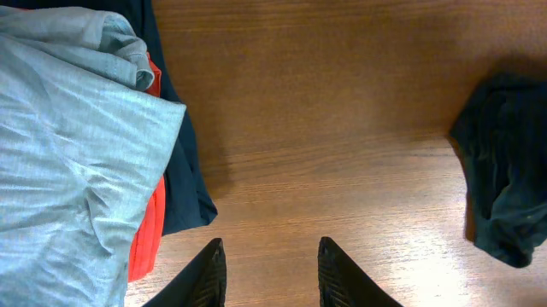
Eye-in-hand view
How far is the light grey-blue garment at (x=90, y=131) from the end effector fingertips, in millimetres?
174 millimetres
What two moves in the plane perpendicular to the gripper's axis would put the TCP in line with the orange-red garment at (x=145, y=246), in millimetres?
left 128 millimetres, then down 131 millimetres
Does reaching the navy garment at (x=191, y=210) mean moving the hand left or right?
left
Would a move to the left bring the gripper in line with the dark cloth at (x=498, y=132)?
no
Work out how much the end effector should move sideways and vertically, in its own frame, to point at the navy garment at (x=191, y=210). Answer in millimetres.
left 88 millimetres, then down 110 millimetres
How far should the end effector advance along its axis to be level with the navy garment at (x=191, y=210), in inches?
6.5 inches
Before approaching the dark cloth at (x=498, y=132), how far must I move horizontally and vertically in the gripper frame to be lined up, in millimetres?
right 264 millimetres, then down 47 millimetres
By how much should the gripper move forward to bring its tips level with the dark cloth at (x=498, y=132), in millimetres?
231 millimetres
